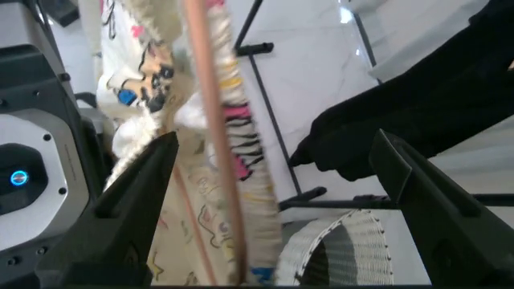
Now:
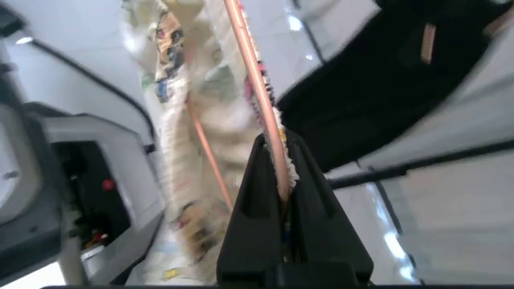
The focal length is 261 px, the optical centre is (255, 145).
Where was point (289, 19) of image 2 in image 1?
[340, 11]
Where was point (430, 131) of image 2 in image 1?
[493, 147]
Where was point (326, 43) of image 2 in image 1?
[378, 39]
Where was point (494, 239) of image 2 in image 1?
out of view
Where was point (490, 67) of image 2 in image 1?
out of view
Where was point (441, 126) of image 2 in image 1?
[508, 143]
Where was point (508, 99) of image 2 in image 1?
out of view
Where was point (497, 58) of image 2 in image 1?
out of view
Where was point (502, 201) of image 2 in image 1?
out of view
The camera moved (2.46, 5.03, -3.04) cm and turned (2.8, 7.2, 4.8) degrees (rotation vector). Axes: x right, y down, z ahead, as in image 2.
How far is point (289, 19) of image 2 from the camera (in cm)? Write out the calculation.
Same point in image 1: (340, 11)
Lens distortion: small
Corrected for the turn = (340, 11) rotated by (-2.8, -7.2, -4.8) degrees = (293, 25)
Shift in y = 25 - 19 = 6 px, too small to triangulate
Depth ~ 160.2 cm
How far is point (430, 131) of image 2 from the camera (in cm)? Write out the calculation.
Same point in image 1: (493, 147)
Lens distortion: small
Corrected for the turn = (493, 147) rotated by (-2.8, -7.2, -4.8) degrees = (439, 142)
Shift in y = 142 - 131 = 11 px
Pixels from centre = 142 - 145 = -3 px
Depth = (focal length * move down - pixels from centre * move ahead) / shift = (261 * 5.03 - (-3) * (-3.04)) / 11 = (1312.83 - 9.12) / 11 = 1303.71 / 11 = 118.5 cm
